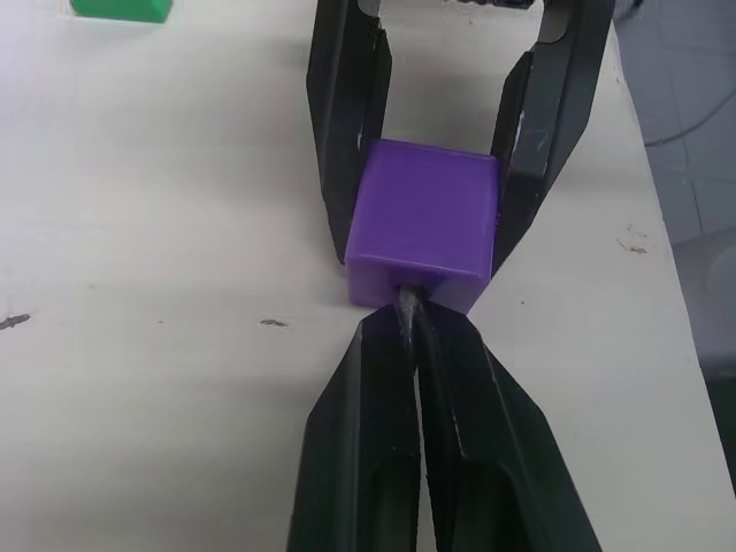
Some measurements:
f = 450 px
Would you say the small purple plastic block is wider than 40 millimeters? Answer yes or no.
No.
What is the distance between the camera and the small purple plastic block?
Around 94 millimeters.
